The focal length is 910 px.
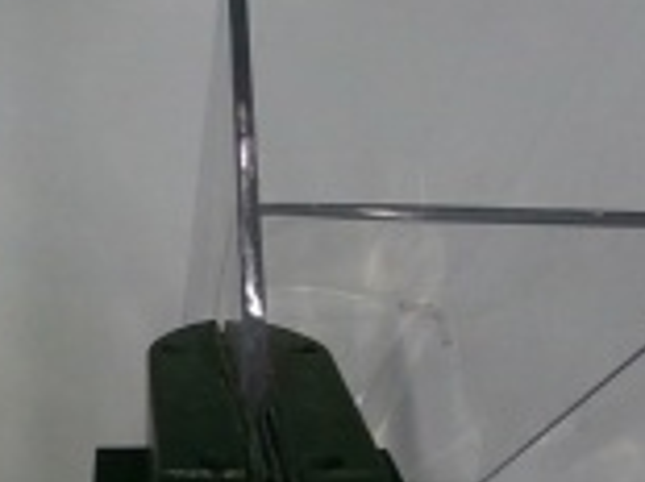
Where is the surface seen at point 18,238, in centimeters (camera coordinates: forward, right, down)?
(20.6, -7.1, -0.1)

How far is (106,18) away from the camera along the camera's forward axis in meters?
0.248

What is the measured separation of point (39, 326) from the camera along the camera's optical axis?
0.196 metres

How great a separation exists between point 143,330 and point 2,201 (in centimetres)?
4.7

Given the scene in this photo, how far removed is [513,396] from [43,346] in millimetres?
103

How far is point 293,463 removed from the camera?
3.05 inches

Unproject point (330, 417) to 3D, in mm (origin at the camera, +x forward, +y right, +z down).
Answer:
(85, 1, 17)

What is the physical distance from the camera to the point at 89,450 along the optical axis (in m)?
0.185

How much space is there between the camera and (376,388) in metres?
0.206

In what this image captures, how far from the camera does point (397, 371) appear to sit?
0.208 m

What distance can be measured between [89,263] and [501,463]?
0.102 metres

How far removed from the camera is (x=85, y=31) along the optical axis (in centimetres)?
24.4

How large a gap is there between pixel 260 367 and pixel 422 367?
0.405ft

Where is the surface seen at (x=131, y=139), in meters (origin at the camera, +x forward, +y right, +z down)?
(0.230, -0.049, -0.026)

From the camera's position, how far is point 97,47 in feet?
0.794

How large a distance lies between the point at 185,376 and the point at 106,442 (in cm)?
10.3

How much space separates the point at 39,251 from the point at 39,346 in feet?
0.081

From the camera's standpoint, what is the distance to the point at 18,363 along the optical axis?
0.190 m
